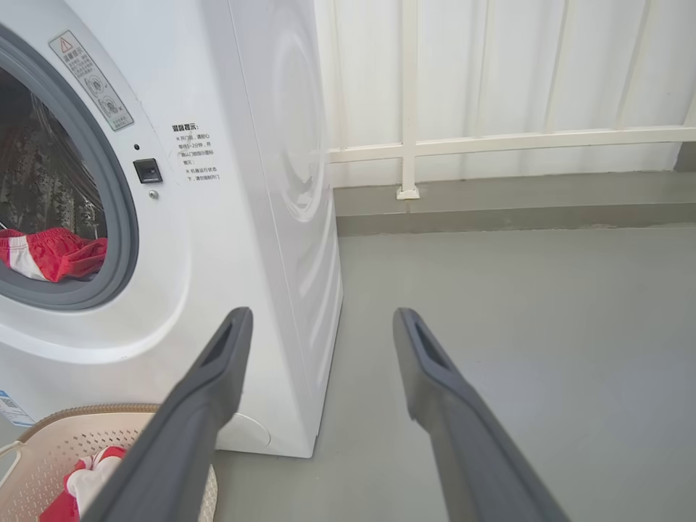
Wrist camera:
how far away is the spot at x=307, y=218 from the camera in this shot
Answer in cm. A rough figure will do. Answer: That's 49 centimetres.
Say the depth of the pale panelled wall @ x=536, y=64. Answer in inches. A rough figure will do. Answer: Close to 37 inches.
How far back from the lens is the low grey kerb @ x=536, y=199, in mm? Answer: That's 1051 millimetres.
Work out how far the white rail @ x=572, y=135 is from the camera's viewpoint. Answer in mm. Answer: Close to 1003 millimetres.
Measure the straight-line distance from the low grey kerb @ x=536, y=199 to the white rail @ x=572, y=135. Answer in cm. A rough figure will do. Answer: Approximately 18 centimetres.
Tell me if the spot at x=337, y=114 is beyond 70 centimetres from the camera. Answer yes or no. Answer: yes
